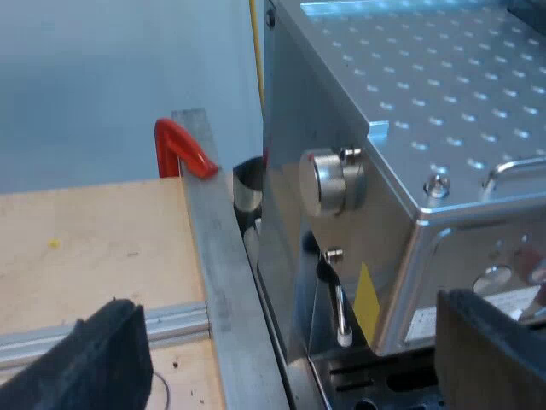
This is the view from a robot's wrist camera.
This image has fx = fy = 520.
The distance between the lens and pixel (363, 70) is 276 millimetres.
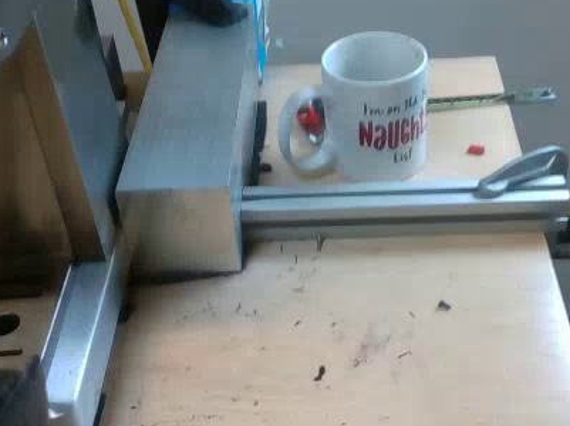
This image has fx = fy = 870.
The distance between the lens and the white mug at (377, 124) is 648 millimetres.
